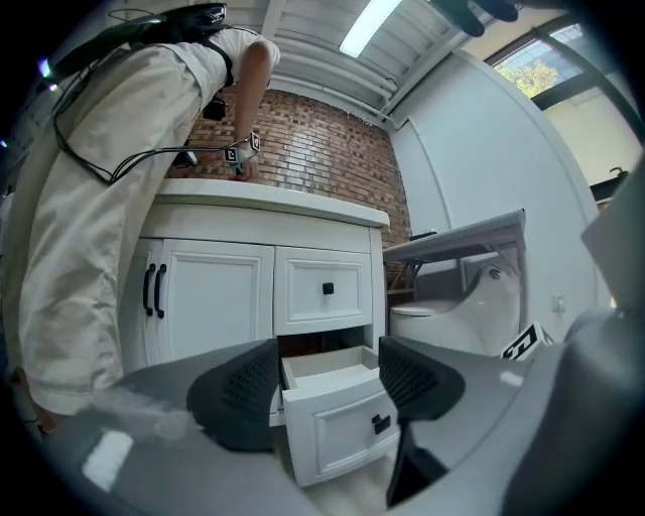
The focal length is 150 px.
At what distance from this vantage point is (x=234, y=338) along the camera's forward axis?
0.301 m

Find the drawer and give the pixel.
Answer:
[338, 414]

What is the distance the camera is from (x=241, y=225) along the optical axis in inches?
13.69

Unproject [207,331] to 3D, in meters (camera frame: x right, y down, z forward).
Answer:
(-0.270, 0.166, 0.281)

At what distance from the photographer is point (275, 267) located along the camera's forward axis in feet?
1.191

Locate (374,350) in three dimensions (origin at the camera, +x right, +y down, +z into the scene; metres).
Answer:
(0.155, 0.282, 0.418)

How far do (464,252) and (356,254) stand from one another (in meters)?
0.619

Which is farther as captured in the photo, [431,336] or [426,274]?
[426,274]

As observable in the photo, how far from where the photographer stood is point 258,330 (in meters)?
0.325

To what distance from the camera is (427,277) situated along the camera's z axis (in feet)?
3.286

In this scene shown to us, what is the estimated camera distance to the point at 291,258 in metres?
0.381

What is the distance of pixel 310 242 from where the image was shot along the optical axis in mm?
408

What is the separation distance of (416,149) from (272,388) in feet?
5.839

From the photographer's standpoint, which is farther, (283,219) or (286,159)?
(286,159)

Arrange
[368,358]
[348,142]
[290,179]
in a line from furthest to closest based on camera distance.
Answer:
[348,142] > [290,179] > [368,358]

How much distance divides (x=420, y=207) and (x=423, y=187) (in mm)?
174

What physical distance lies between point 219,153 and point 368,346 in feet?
4.286

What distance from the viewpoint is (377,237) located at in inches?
19.41
